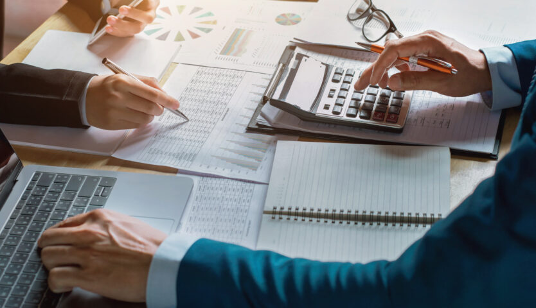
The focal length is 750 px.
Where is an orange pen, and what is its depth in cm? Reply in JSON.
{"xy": [416, 59], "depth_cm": 92.0}
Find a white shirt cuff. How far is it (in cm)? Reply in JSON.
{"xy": [502, 79], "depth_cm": 91.0}
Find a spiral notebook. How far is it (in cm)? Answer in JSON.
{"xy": [353, 199], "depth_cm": 82.3}
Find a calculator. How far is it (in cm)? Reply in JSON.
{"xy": [333, 95], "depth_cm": 92.4}
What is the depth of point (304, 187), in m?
0.843
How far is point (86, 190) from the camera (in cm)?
86.4
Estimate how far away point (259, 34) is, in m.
1.095
